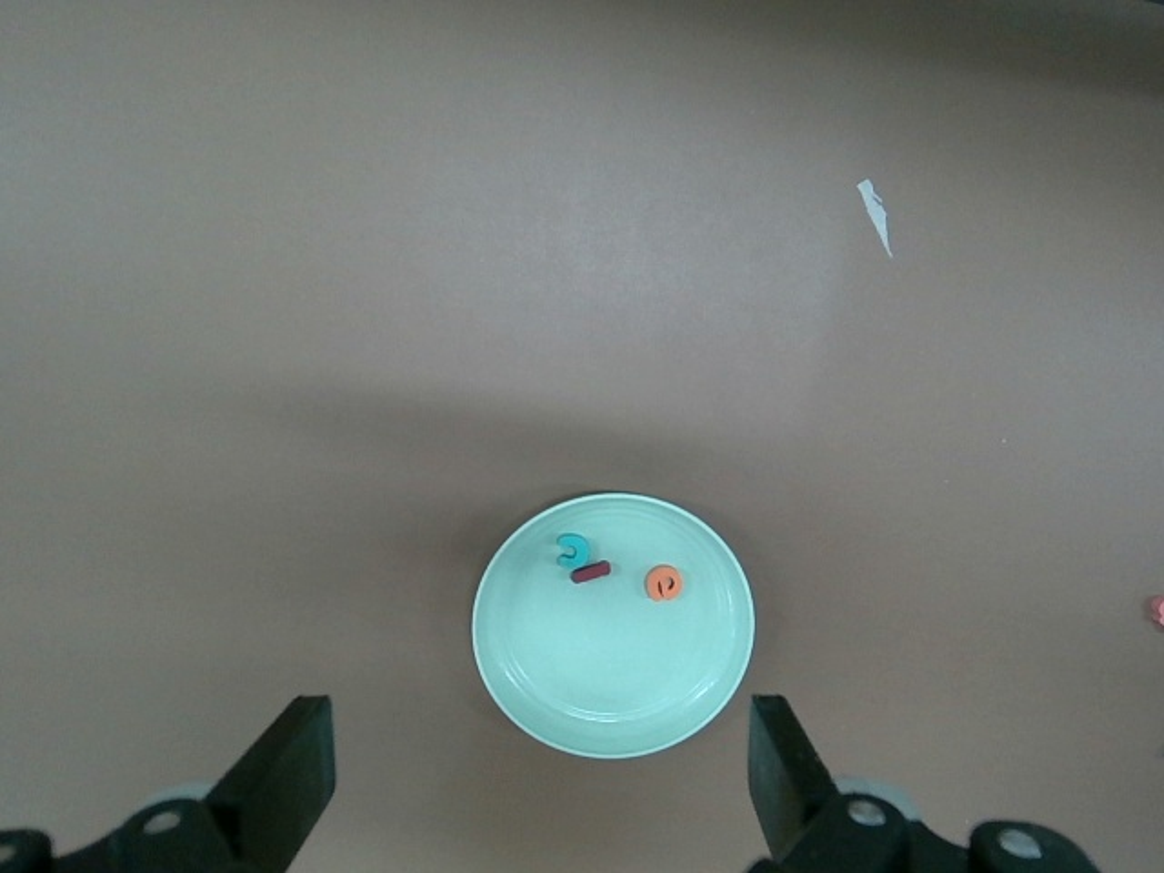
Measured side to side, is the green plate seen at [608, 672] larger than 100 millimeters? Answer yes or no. yes
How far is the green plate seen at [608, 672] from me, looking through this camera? 51.9 centimeters
